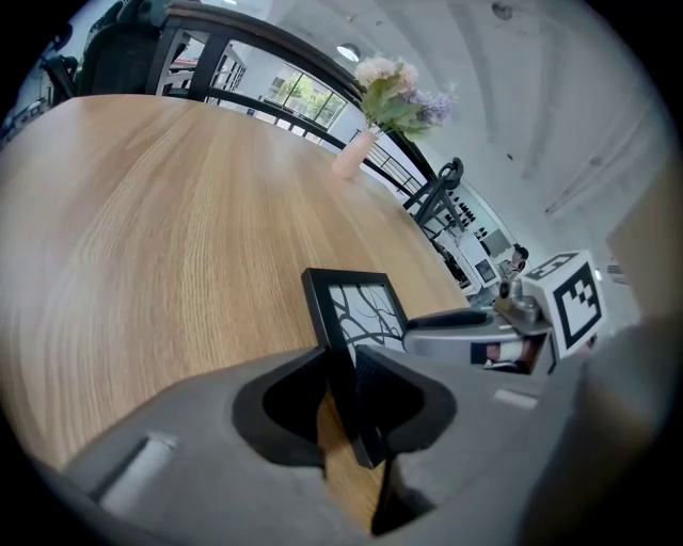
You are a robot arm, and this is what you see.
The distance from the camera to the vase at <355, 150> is 32.8cm.
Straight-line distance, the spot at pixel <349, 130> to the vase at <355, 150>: 740.5cm.
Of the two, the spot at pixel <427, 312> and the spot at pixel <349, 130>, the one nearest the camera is the spot at pixel <427, 312>.
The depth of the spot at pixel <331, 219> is 22.3cm.
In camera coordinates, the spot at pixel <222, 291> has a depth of 9.0cm.
